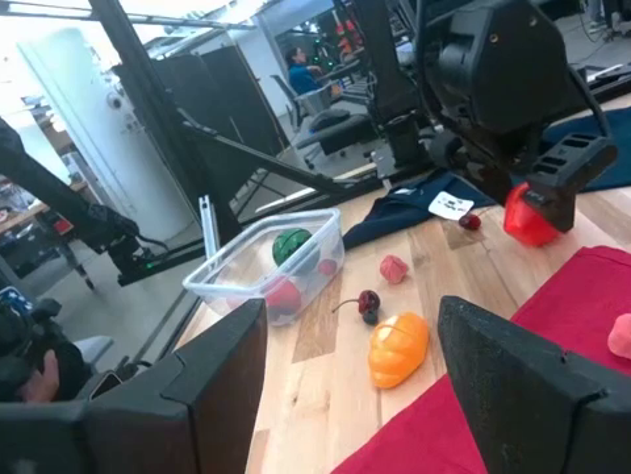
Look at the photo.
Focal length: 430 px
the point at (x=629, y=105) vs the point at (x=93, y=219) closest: point at (x=629, y=105)
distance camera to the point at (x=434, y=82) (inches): 12.9
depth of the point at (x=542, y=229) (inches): 15.5
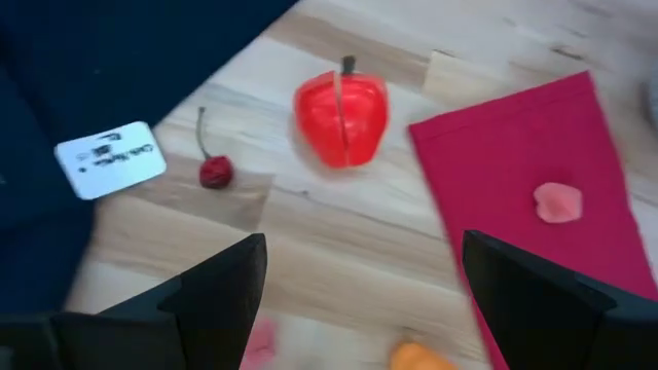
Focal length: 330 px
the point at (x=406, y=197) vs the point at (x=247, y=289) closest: point at (x=247, y=289)
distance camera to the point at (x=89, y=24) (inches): 8.2
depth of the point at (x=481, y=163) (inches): 9.6
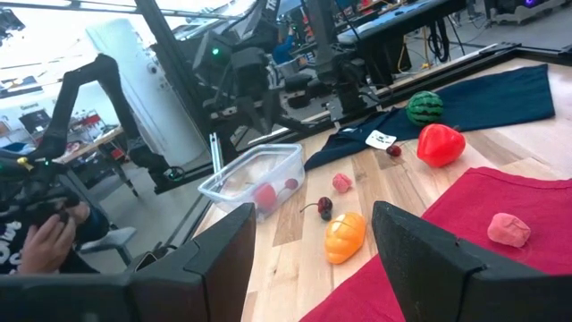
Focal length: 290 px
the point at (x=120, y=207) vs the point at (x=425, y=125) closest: point at (x=425, y=125)
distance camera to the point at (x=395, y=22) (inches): 42.8
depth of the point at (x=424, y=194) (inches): 14.8
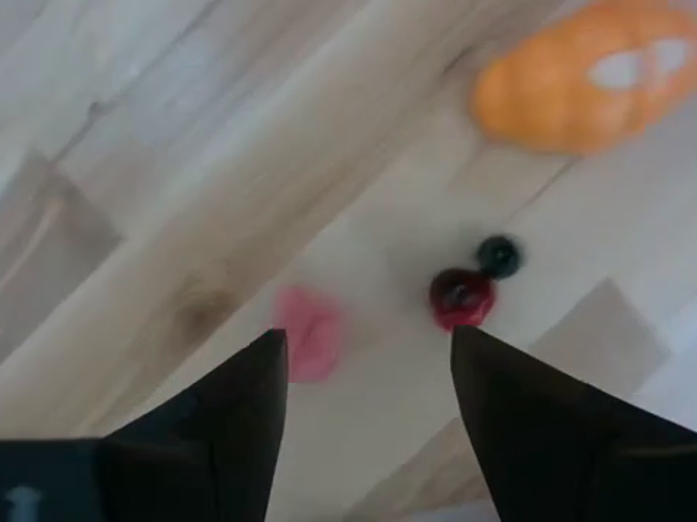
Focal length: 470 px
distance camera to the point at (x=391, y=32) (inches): 6.1
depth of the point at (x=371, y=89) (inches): 6.2
